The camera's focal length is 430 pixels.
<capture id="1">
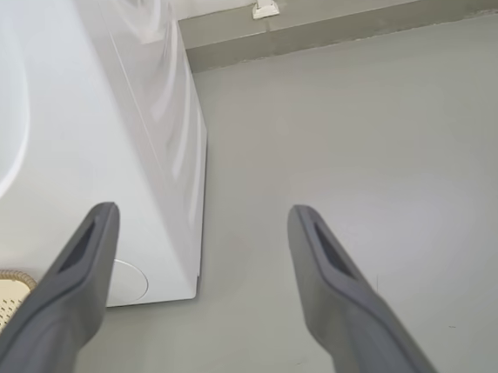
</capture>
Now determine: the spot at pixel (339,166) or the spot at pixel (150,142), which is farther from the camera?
The spot at pixel (339,166).
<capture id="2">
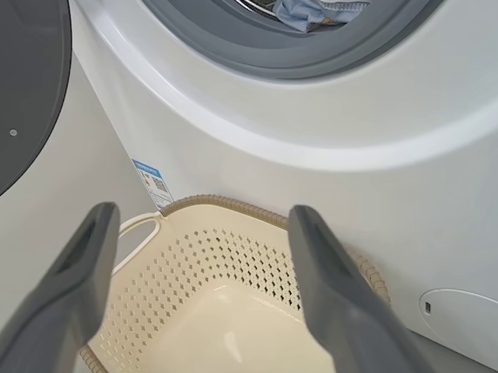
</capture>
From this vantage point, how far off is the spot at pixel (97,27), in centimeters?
Roughly 42 cm.
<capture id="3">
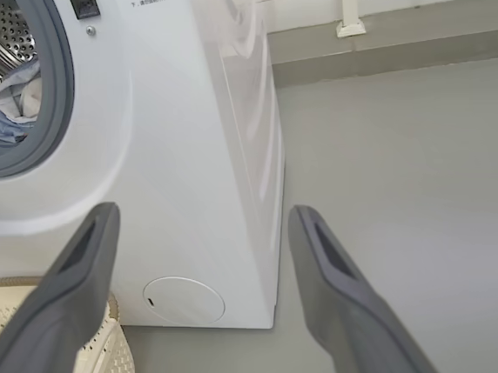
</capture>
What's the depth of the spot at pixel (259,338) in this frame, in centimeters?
Roughly 56 cm.
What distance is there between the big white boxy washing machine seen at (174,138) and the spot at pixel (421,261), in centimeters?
Roughly 41 cm.
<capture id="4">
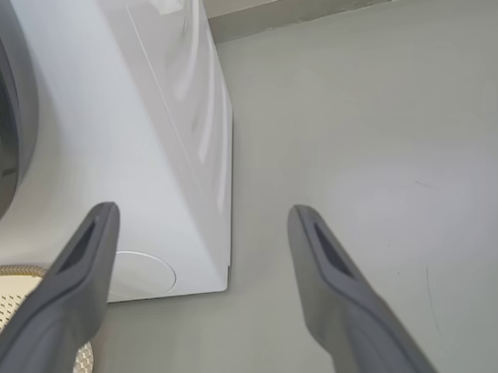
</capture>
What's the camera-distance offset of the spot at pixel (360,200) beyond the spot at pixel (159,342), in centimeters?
Roughly 9 cm.
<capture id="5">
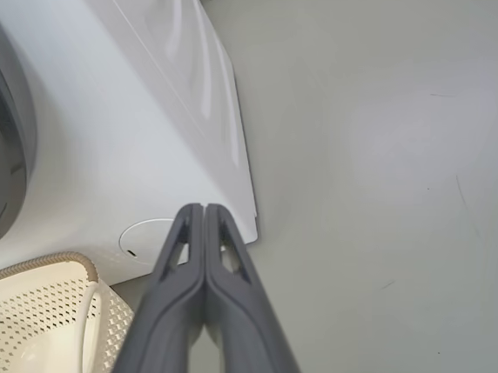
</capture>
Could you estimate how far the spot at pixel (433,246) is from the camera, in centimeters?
Roughly 46 cm.
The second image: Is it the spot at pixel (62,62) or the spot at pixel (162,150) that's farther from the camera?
The spot at pixel (162,150).
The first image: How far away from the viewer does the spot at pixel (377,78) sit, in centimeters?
Roughly 92 cm.
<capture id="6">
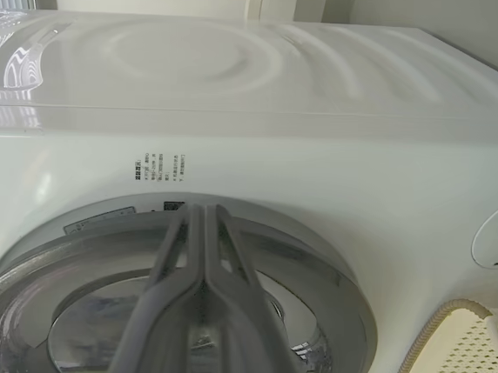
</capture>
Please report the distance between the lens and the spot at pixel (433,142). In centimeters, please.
Roughly 39 cm.
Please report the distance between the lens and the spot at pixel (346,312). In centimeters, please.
Roughly 44 cm.
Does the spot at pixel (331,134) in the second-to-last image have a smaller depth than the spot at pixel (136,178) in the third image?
No.
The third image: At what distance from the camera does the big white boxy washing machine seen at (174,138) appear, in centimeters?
Roughly 37 cm.
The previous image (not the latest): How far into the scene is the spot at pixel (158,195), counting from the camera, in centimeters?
Roughly 44 cm.
